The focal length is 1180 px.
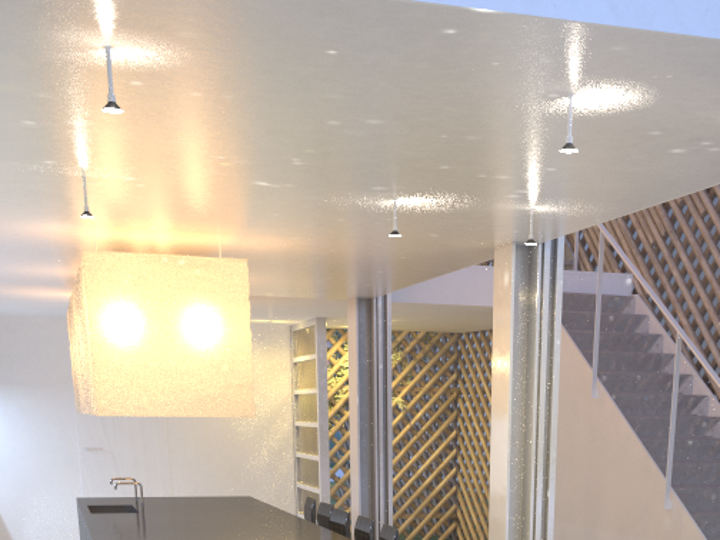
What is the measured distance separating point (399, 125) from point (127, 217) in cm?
130

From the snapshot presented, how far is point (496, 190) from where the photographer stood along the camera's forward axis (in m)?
2.89

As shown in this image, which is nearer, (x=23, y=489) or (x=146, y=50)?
(x=146, y=50)

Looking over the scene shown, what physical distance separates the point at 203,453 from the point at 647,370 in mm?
2816

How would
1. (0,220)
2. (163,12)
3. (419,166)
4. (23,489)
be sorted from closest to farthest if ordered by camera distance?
(163,12), (419,166), (0,220), (23,489)

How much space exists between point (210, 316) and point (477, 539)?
4158 mm

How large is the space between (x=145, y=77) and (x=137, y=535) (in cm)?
230

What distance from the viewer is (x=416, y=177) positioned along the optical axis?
277 centimetres

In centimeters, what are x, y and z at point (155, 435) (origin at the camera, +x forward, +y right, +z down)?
(708, -117, 87)

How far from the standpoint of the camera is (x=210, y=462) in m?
7.14

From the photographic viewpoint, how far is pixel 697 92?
2027mm

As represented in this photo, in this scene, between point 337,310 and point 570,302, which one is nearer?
point 570,302

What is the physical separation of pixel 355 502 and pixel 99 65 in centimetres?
365

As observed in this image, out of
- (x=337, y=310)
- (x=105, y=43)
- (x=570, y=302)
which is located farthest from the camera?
(x=337, y=310)

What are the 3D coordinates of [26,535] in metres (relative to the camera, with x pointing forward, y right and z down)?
(6.85, -1.90, 1.38)

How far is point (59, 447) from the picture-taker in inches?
274

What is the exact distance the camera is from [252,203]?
124 inches

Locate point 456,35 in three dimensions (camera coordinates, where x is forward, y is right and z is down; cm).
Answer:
(180, 13, -27)

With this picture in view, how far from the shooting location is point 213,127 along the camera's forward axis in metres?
2.37

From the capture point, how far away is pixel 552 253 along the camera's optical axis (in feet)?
12.2

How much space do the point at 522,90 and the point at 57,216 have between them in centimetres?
171

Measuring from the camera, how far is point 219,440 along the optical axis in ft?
23.5

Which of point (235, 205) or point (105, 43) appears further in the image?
point (235, 205)
